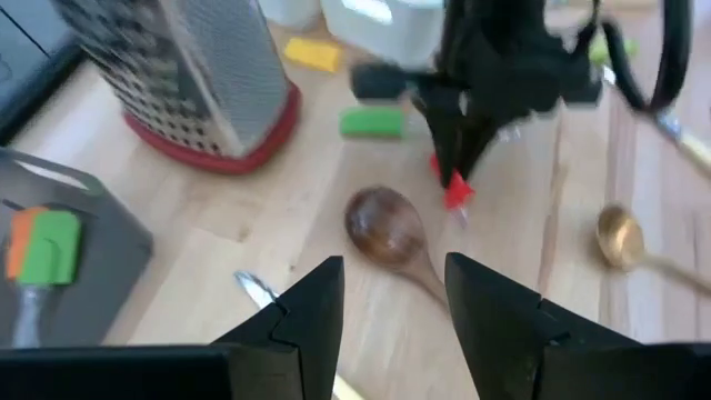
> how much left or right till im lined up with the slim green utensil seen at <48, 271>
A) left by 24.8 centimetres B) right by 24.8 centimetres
A)
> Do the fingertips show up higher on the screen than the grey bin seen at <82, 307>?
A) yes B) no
A)
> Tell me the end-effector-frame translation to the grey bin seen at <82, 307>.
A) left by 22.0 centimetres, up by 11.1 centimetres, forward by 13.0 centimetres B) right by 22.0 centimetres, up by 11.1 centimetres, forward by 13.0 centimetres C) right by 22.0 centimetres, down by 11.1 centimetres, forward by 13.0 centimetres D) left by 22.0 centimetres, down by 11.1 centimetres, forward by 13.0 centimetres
D)
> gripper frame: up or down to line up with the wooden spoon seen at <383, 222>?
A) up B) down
B)
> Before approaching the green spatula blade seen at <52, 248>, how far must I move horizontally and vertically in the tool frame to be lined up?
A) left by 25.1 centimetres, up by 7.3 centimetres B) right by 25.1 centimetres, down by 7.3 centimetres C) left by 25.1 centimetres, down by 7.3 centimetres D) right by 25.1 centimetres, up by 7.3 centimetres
C)
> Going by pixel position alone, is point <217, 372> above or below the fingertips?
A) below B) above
A)
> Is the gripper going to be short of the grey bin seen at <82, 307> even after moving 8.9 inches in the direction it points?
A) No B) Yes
A)
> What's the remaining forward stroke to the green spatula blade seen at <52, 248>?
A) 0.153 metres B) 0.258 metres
A)
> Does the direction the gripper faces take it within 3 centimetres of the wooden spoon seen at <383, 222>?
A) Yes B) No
B)
